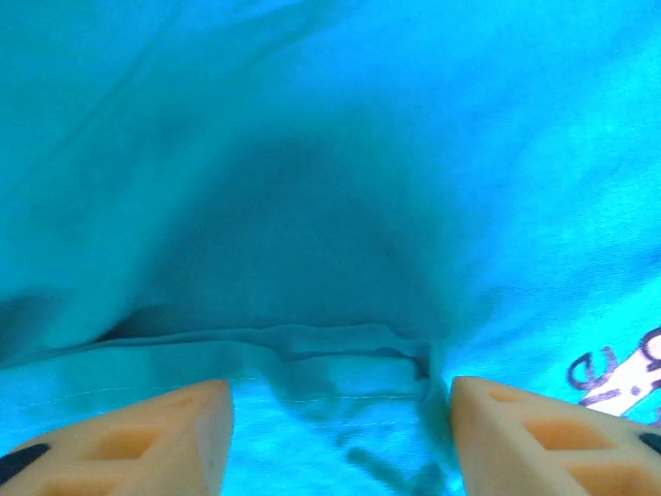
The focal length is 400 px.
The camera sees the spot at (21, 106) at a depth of 3.7 inches.
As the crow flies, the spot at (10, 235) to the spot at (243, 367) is 2.6 inches.
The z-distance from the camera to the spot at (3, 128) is 3.8 inches.
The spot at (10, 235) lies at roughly 3.9 inches from the camera.
